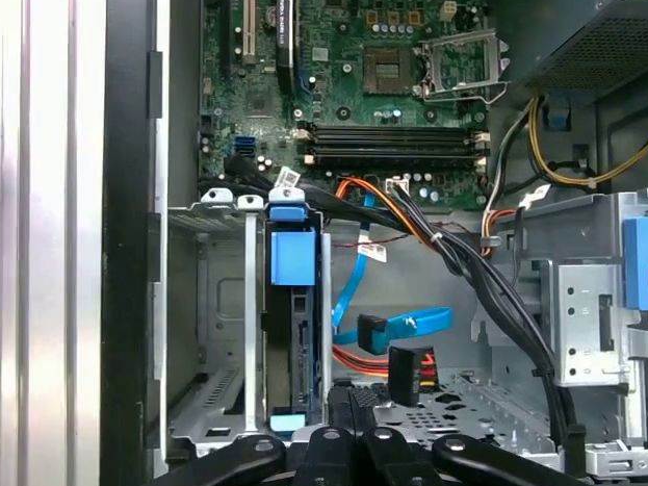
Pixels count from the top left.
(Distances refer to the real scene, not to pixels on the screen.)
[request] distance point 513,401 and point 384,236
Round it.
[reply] Roughly 15 centimetres.
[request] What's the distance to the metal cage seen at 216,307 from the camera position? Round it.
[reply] Roughly 35 centimetres.
